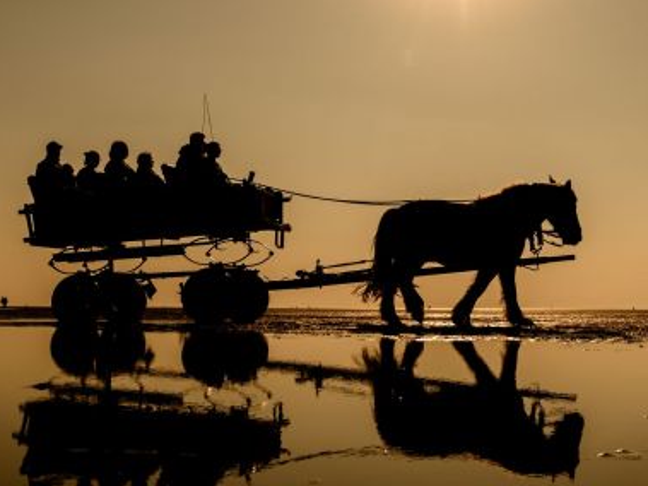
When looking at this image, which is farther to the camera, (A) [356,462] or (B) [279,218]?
(B) [279,218]

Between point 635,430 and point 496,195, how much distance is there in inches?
492

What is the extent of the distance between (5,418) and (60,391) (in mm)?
1716

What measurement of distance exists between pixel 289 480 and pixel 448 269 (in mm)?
14621

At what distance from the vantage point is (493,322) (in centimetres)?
2576

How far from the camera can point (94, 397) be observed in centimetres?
773

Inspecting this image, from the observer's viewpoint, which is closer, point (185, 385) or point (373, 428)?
point (373, 428)

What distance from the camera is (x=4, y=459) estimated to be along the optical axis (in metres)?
4.97

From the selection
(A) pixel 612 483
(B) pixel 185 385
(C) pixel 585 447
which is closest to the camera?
(A) pixel 612 483

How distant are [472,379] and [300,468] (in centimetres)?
484

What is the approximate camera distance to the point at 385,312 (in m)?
19.1

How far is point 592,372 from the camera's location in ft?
33.9

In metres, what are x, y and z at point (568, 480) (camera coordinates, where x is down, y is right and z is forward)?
(1.22, 1.26, 4.46)

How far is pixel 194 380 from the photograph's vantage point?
9.09 m

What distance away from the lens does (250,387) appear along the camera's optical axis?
338 inches

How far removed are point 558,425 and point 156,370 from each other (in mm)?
5323

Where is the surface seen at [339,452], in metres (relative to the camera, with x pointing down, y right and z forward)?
(1.25, 0.10, 5.29)

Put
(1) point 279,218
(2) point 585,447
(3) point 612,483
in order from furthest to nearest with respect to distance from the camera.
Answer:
(1) point 279,218
(2) point 585,447
(3) point 612,483

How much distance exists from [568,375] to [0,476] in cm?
687

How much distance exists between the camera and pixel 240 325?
2225 cm

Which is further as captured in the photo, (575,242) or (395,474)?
(575,242)

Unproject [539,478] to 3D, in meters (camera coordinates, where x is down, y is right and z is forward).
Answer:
(1.21, 1.11, 4.48)

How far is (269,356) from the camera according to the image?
12.3 meters
